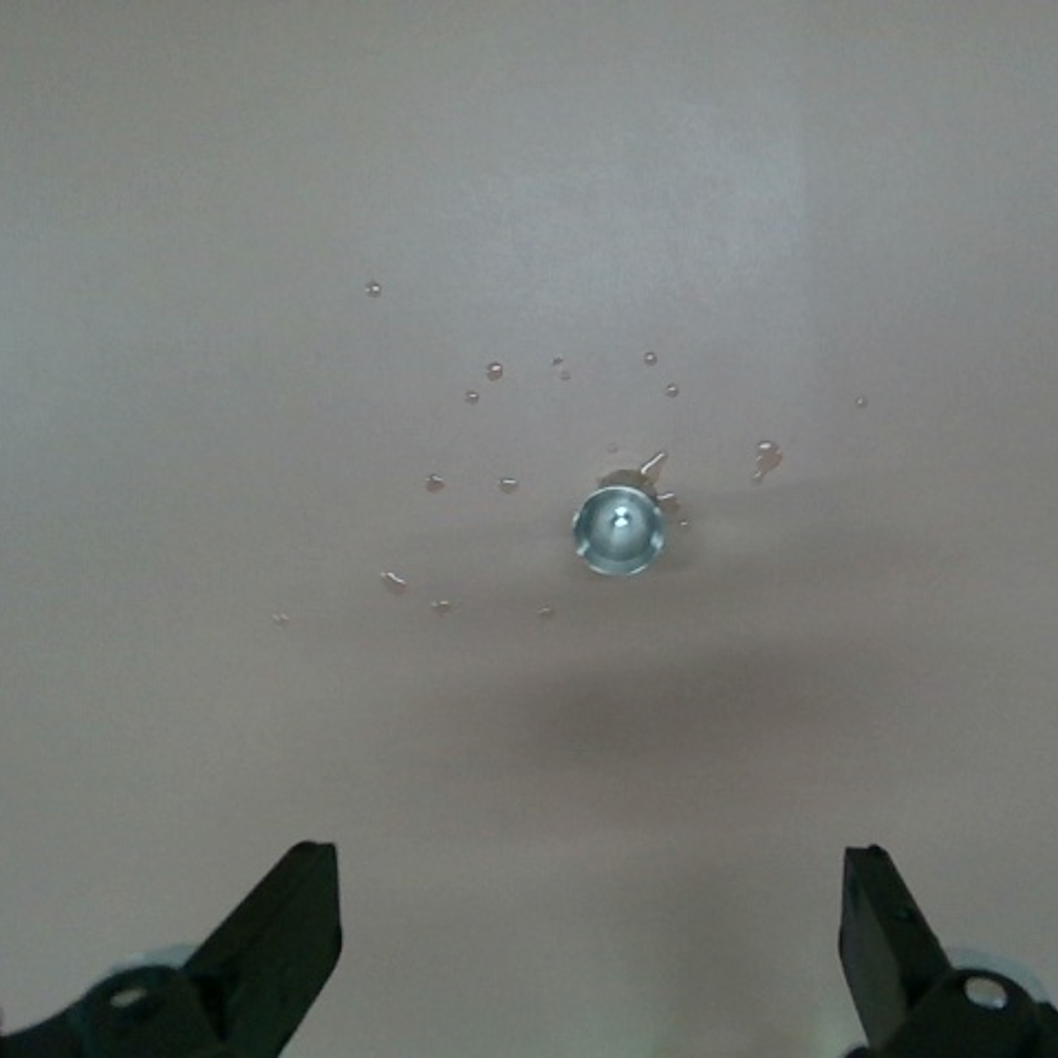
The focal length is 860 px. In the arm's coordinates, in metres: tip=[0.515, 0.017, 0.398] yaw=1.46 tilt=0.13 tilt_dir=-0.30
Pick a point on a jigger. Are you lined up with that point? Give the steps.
Jigger: at (622, 532)
Spot straight below the gripper: (643, 531)
Offset right in the picture ≈ -0.011 m
Offset up in the picture ≈ 0.000 m
Picture right, in the arm's axes = (cos(yaw), sin(yaw)) = (cos(1.46), sin(1.46)) = (0.111, 0.994)
Picture up, in the arm's axes = (-sin(yaw), cos(yaw)) = (-0.994, 0.111)
Move = offset right × picture right + offset up × picture up = -0.011 × (0.111, 0.994) + 0.000 × (-0.994, 0.111) = (-0.001, -0.011) m
Goal = tip + move = (0.515, 0.017) + (-0.001, -0.011) = (0.514, 0.006) m
Length of the move = √((-0.001)² + (-0.011)²) = 0.011 m
Lined up (within 0.02 m)? 0.011 < 0.02, so yes
